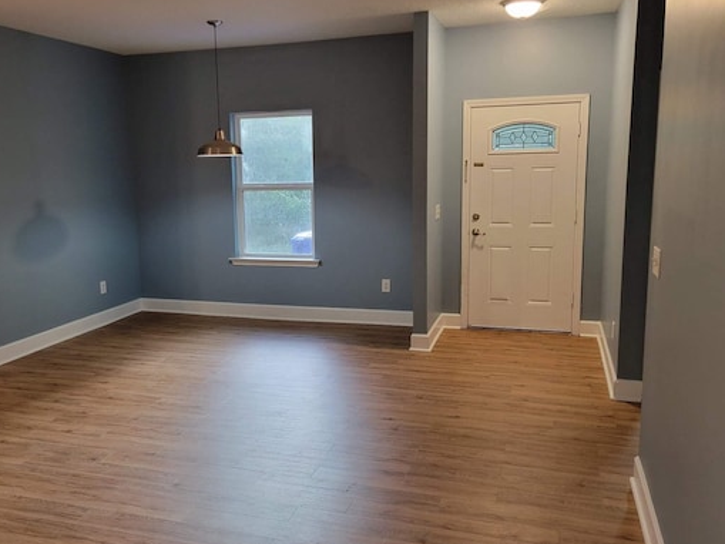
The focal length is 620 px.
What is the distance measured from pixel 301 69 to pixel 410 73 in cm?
104

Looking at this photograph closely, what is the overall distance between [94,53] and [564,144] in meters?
4.35

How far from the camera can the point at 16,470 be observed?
10.2 ft

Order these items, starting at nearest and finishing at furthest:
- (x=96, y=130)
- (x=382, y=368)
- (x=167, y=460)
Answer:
(x=167, y=460) < (x=382, y=368) < (x=96, y=130)

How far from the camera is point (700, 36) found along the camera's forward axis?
209cm

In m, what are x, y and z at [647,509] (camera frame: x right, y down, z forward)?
(1.15, 0.96, 2.58)

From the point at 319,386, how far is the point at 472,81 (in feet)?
9.67

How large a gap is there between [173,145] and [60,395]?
9.87 ft

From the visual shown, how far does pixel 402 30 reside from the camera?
533cm

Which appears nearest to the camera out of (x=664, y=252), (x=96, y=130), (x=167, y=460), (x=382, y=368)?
(x=664, y=252)

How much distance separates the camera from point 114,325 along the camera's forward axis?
602 cm

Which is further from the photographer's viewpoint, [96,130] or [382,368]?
[96,130]

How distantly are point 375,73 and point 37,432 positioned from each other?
12.9 ft

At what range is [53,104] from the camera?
523 cm

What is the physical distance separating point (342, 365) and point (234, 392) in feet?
2.99

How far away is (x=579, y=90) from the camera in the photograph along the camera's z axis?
5.21 metres

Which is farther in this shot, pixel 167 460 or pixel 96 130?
pixel 96 130

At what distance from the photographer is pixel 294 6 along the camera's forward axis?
438 centimetres

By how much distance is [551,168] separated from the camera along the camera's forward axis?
213 inches

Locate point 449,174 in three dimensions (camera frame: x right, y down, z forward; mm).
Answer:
(774, -874, 5622)

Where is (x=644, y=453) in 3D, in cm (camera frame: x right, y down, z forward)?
(122, 79, 277)

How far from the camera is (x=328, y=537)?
2.54 m

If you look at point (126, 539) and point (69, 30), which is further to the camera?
point (69, 30)
